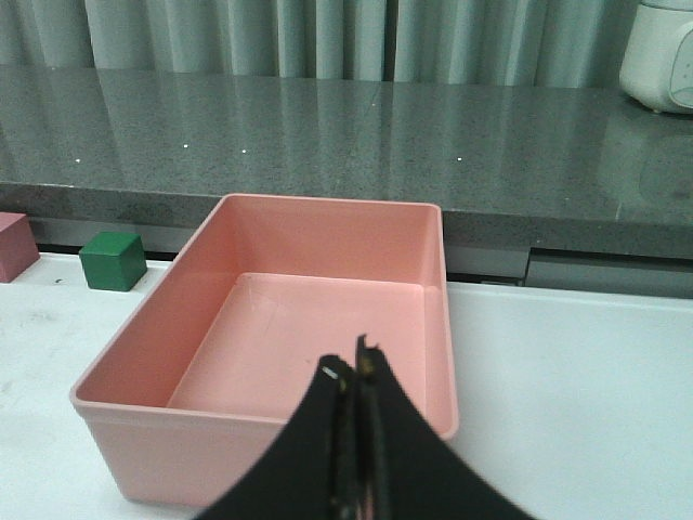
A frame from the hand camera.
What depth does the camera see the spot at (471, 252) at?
24.1 inches

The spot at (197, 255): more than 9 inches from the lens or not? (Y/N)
Y

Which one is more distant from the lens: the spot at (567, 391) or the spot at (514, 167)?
The spot at (514, 167)

